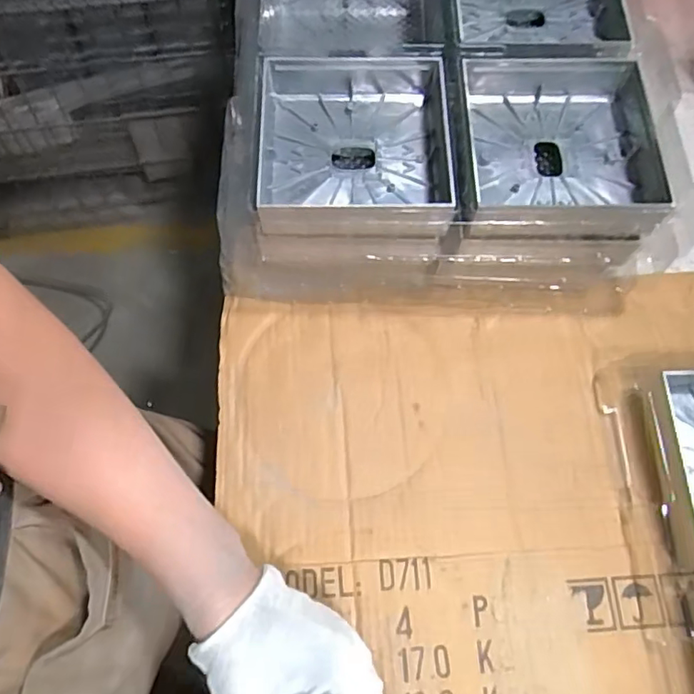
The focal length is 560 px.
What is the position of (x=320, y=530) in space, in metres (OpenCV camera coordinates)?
(-0.019, 0.133, 0.406)

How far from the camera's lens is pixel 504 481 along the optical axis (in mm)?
423

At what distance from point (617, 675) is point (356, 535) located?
19.5 cm

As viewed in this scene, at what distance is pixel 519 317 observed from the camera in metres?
0.479

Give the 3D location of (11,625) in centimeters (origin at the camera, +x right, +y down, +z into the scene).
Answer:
(-17.9, 14.9, 29.6)

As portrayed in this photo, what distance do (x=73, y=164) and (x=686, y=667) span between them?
4.286 feet

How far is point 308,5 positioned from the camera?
1.791 ft

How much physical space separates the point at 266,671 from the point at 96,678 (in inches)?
5.03

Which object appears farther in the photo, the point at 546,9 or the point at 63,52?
the point at 63,52

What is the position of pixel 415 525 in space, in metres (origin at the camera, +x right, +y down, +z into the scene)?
(0.050, 0.130, 0.408)

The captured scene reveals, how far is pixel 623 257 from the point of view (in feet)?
1.408

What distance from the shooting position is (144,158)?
119.7 centimetres

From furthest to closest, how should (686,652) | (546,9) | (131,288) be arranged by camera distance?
1. (131,288)
2. (546,9)
3. (686,652)

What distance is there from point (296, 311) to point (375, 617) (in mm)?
241

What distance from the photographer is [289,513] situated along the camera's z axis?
41.3cm

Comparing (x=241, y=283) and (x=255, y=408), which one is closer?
(x=255, y=408)

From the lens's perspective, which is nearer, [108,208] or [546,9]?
[546,9]

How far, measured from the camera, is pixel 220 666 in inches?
11.14

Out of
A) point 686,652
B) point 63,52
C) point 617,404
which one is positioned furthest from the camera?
point 63,52

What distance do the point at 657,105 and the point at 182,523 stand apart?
46.8 cm

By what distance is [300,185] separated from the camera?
429 mm

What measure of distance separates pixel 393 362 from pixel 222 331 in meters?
0.142

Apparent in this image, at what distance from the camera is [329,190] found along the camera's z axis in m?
0.427
